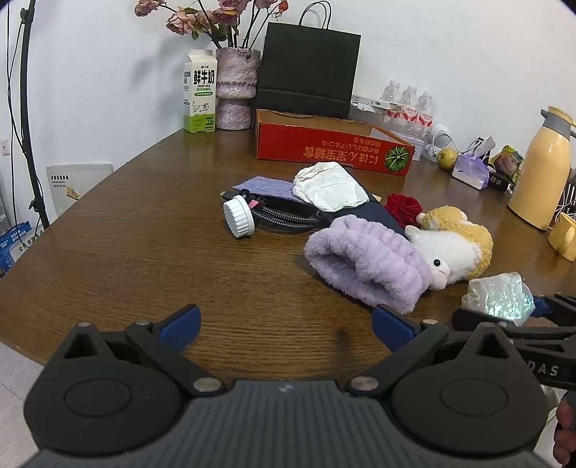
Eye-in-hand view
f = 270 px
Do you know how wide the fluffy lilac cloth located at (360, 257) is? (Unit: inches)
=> 2.4
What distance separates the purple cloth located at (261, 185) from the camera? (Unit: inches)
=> 12.9
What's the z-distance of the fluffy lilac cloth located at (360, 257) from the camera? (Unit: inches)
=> 7.2
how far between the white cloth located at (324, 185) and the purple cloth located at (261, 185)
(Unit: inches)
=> 3.2
